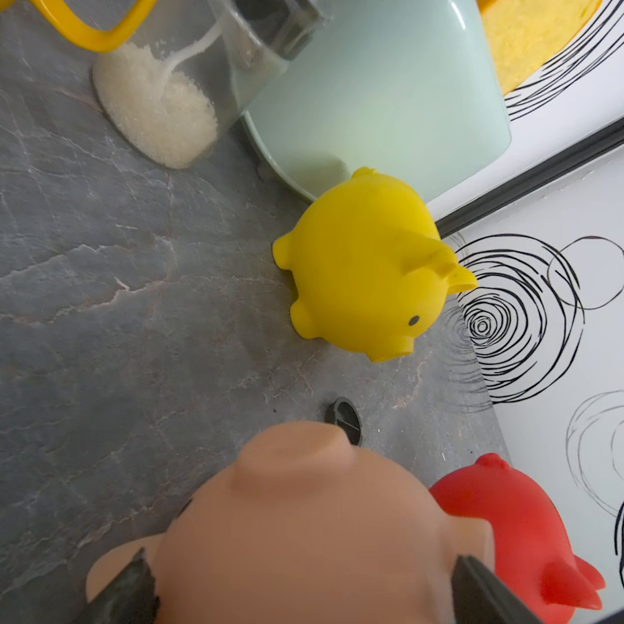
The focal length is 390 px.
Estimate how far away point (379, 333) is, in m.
0.25
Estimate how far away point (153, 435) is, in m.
0.16
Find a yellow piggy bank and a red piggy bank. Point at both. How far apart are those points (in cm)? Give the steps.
Yellow piggy bank: at (364, 253), depth ≈ 23.4 cm
Red piggy bank: at (556, 583), depth ≈ 24.5 cm
Gap in the image plane ≈ 22.9 cm
Depth gap = 24.5 - 23.4 = 1.1 cm
Total distance = sqrt(gap in the image plane^2 + depth gap^2) = sqrt(22.9^2 + 1.1^2) = 22.9 cm
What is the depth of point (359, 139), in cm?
27.5
